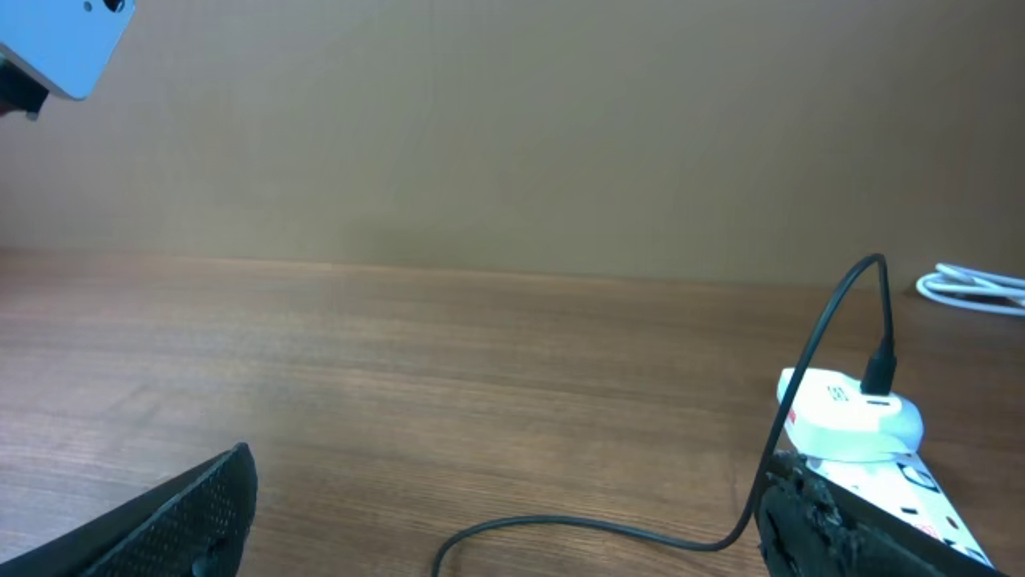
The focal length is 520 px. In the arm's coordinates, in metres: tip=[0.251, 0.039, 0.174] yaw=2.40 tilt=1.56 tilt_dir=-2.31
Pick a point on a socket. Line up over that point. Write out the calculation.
Socket: pixel (910, 491)
Spot straight below the gripper: below the picture
Error right in the picture: about 0.226 m
Error up in the picture: about 0.149 m
Picture right, in the arm's axes = (cos(yaw), sin(yaw)) = (cos(2.40), sin(2.40)) = (-0.737, 0.675)
Picture up, in the arm's axes = (-sin(yaw), cos(yaw)) = (-0.675, -0.737)
Move = error right * picture right + error up * picture up = 0.226 * (-0.737, 0.675) + 0.149 * (-0.675, -0.737) = (-0.267, 0.043) m
Target = tip + move = (0.251, 0.039) + (-0.267, 0.043) = (-0.016, 0.082) m
Distance to move = sqrt((-0.267)^2 + 0.043^2) = 0.270 m
Lined up before the move (within 0.02 m)? 0.270 >= 0.02, so no
